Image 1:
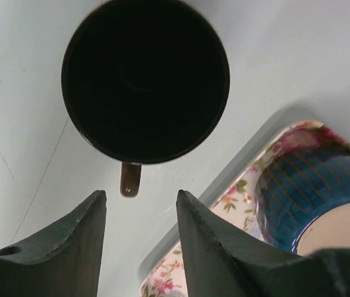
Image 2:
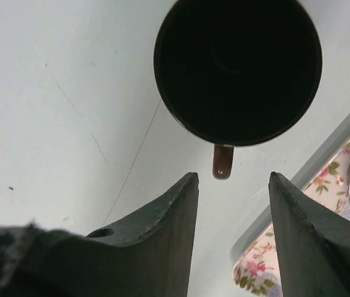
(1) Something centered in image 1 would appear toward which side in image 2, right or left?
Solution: Right.
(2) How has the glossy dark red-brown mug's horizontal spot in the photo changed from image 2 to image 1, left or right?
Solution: Left.
